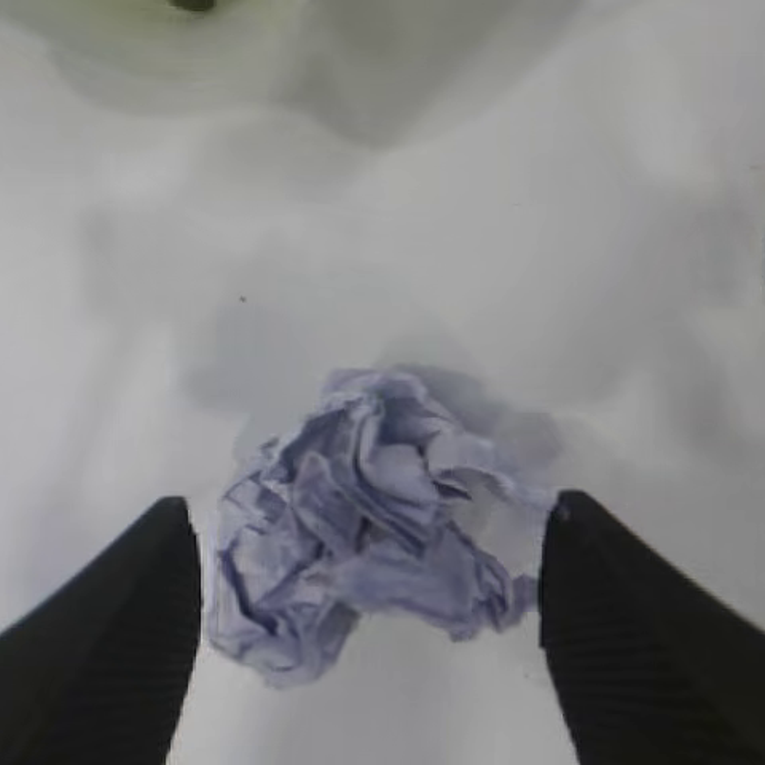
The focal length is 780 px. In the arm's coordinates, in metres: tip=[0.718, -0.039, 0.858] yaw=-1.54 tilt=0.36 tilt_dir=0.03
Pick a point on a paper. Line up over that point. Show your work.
Paper: at (370, 544)
Where the gripper would land: (362, 480)
Error right in the image ≈ 0.001 m
Error up in the image ≈ -0.010 m
Image right, in the arm's axes = (cos(yaw), sin(yaw)) = (cos(-1.54), sin(-1.54)) = (0.031, -1.000)
Image up, in the arm's axes = (-sin(yaw), cos(yaw)) = (1.000, 0.031)
Move = error right × image right + error up × image up = 0.001 × (0.031, -1.000) + (-0.010) × (1.000, 0.031) = (-0.010, -0.001) m
Target = tip + move = (0.718, -0.039) + (-0.010, -0.001) = (0.708, -0.040) m
Distance to move = √((-0.010)² + (-0.001)²) = 0.010 m
Lined up to begin with (within 0.02 m)? 0.010 < 0.02, so yes
